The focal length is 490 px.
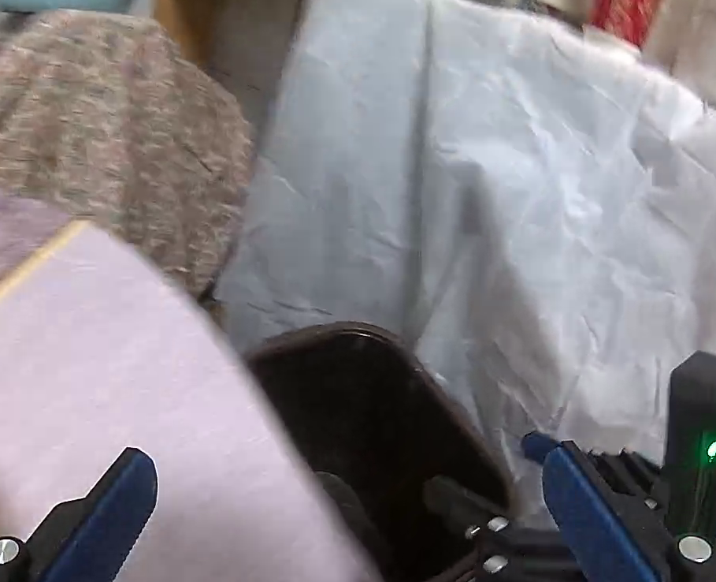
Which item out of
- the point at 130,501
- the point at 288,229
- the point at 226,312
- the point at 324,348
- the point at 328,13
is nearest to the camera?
the point at 130,501

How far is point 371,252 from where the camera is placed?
65.7 centimetres

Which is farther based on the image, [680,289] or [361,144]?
[361,144]

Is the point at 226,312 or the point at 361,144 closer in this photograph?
the point at 361,144

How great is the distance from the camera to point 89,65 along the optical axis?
607 millimetres

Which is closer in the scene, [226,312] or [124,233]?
[124,233]

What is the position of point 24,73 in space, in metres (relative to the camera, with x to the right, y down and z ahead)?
(-0.487, -0.327, 0.534)

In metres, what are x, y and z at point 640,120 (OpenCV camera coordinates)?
(0.265, -0.162, 0.378)

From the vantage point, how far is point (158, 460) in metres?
0.201

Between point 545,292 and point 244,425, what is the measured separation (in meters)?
0.327

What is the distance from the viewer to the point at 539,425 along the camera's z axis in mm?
482

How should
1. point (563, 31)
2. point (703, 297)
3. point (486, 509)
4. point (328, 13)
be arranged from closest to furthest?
point (486, 509), point (703, 297), point (563, 31), point (328, 13)

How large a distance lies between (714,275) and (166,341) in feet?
1.435

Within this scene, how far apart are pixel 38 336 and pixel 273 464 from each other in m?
0.159

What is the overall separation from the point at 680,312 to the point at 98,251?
1.595 feet

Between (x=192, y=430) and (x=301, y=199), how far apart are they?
516mm

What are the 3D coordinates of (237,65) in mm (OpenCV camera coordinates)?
(-305, -580, 1117)

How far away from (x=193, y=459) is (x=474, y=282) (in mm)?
392

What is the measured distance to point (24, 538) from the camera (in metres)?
0.150

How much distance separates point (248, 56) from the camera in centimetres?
107.7

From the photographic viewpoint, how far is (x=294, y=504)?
0.663 ft

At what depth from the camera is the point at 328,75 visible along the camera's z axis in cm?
61.2

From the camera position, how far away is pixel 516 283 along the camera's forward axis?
463 mm
